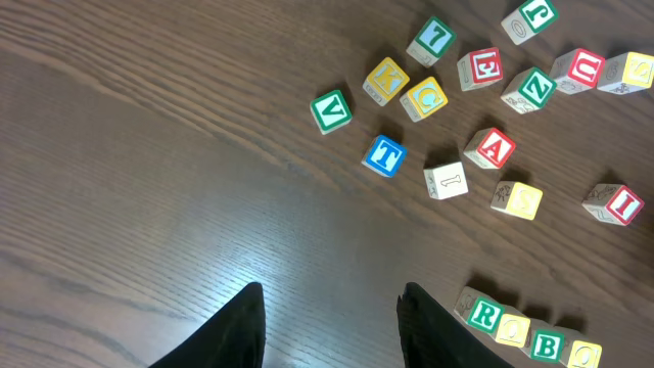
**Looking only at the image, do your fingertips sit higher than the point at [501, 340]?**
Yes

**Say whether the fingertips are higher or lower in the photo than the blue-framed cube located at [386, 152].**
Lower

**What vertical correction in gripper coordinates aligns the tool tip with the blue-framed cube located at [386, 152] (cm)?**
Down: 3.7cm

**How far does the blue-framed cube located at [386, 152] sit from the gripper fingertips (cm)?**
22.9cm

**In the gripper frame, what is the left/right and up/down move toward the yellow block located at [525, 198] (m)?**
Right: 0.188m, down: 0.079m

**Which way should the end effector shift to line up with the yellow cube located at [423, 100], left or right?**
Right

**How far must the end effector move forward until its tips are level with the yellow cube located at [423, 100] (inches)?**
9.5in

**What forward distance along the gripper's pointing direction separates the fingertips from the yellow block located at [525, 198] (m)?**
0.207m

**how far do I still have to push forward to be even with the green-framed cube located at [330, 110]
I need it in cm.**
23.3cm

